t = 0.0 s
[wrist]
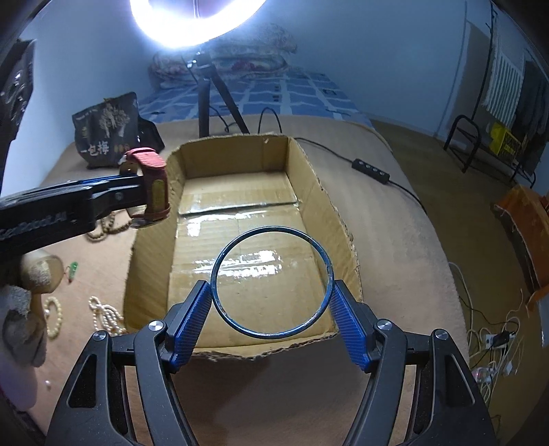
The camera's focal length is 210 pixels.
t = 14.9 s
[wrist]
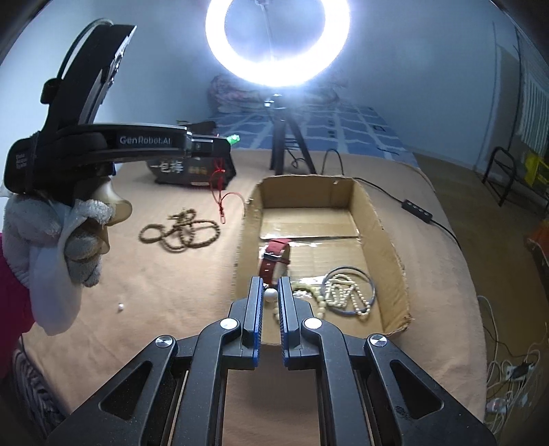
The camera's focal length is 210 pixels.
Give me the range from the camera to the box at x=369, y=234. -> Depth: 27.7 centimetres.
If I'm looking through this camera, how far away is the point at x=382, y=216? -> Looks like 34.8 centimetres.
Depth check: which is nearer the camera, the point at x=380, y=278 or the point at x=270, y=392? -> The closer one is the point at x=270, y=392.
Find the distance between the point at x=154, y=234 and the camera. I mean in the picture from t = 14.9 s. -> The camera is 35.4 centimetres from the point at x=154, y=234.
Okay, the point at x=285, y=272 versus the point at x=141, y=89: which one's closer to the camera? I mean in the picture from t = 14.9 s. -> The point at x=285, y=272 is closer.
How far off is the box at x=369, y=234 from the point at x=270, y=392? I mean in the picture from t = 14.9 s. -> Close to 23.8 centimetres.
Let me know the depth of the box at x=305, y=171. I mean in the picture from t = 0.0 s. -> Its depth is about 24.1 centimetres.
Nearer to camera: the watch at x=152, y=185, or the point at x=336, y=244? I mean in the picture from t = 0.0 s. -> Should be the watch at x=152, y=185.
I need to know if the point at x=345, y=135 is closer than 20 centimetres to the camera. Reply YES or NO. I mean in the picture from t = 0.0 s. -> NO
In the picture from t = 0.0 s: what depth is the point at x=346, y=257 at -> Roughly 16.0 centimetres from the viewpoint.
